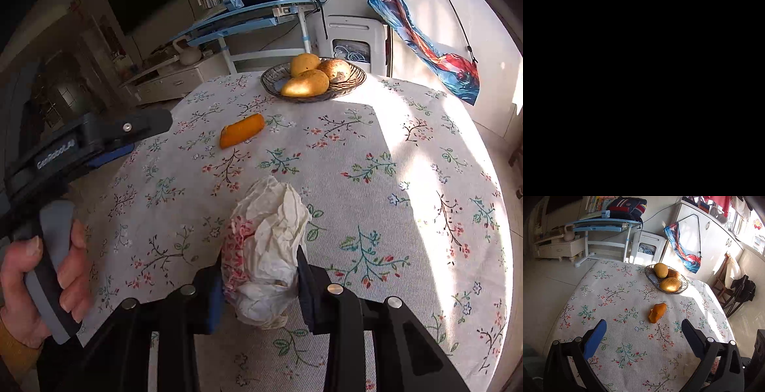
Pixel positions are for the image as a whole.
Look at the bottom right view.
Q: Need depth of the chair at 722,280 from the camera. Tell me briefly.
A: It's roughly 0.993 m from the lens.
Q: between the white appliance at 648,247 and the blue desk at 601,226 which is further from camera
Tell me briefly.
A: It would be the white appliance.
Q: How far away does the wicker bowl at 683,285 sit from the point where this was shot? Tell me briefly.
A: About 0.282 m from the camera.
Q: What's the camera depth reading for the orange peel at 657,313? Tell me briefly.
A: Its depth is about 0.182 m.
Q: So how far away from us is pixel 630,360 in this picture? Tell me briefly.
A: About 0.121 m.
